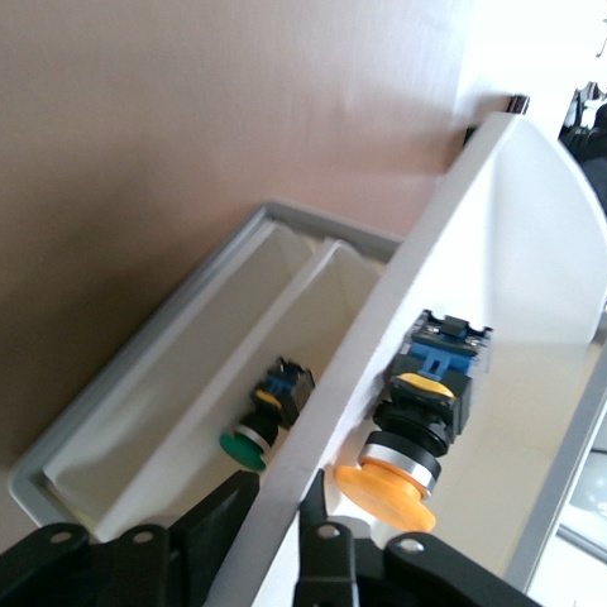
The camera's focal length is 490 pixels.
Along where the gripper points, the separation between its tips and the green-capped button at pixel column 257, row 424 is 19 cm.
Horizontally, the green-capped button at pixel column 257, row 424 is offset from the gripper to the left.
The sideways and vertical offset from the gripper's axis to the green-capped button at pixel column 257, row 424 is 2 cm to the left and 4 cm down.
